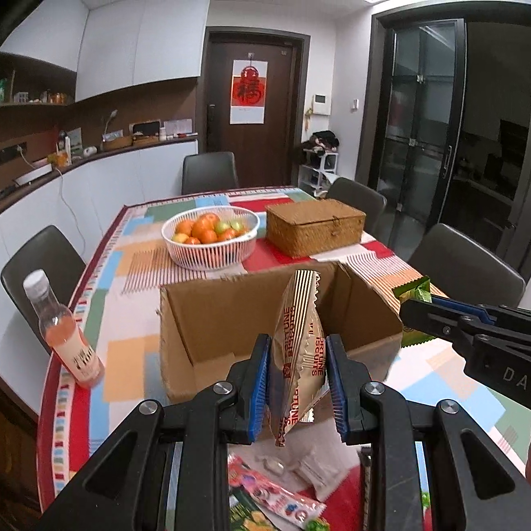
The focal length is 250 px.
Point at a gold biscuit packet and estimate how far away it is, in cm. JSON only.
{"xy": [298, 355], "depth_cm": 9.9}
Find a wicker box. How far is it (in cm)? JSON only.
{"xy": [315, 227], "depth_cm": 60.9}
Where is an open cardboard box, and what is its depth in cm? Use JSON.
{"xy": [187, 310], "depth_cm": 28.8}
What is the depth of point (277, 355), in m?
0.106
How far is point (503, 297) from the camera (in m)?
0.488
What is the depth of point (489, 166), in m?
2.209
